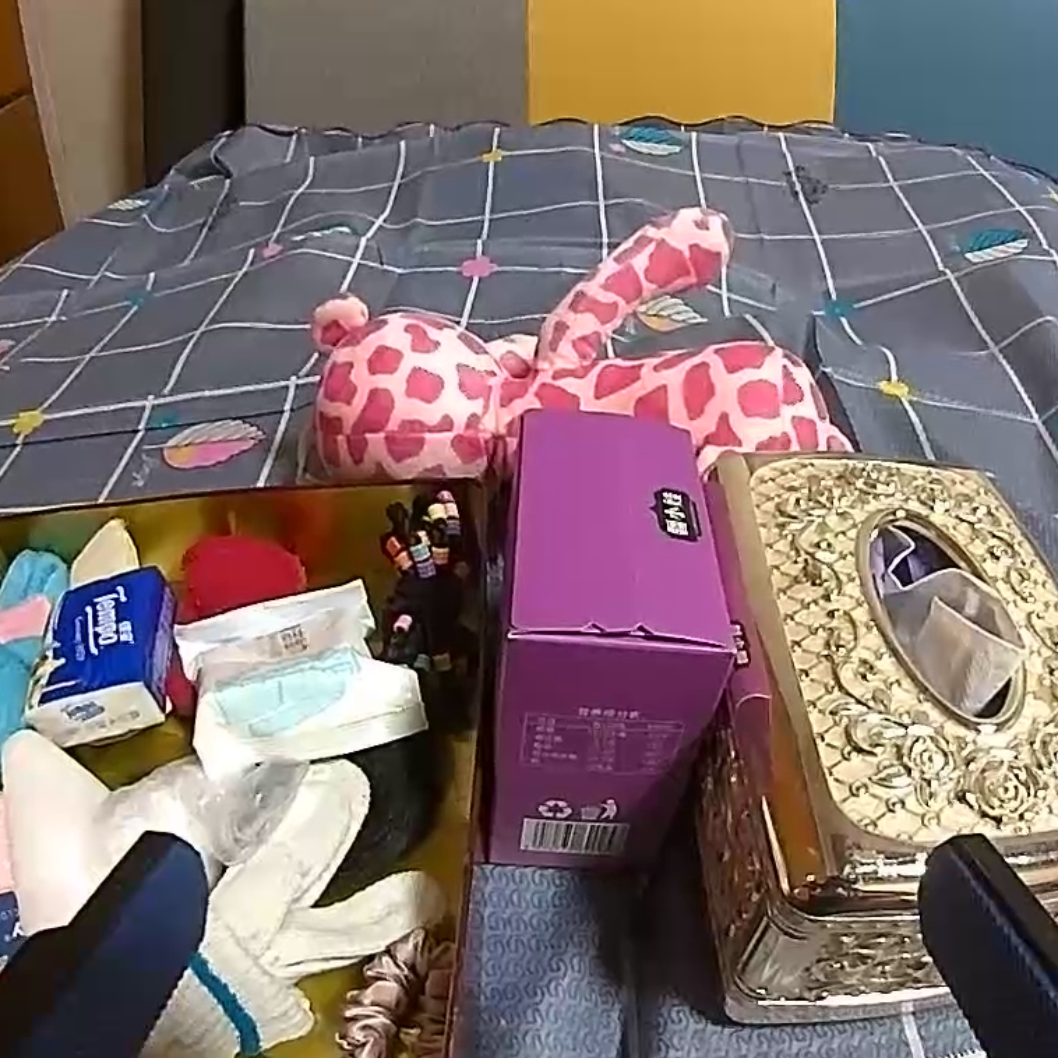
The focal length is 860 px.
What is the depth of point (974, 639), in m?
0.215
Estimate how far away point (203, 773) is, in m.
0.265
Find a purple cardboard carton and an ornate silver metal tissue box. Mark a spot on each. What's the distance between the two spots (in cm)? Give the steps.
Purple cardboard carton: at (612, 642), depth ≈ 21.3 cm
Ornate silver metal tissue box: at (933, 712), depth ≈ 20.4 cm
Offset in the image plane ≈ 8.5 cm
Depth offset = 21.3 − 20.4 = 0.9 cm
Total distance = √(offset in the image plane² + depth offset²) = √(8.5² + 0.9²) = 8.5 cm
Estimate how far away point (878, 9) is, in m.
0.841
